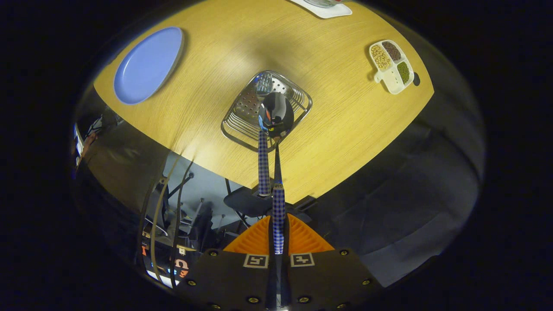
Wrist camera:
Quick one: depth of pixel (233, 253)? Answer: About 6.5 centimeters
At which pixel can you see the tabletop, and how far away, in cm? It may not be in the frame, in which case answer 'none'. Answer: (336, 129), 29.8 centimeters
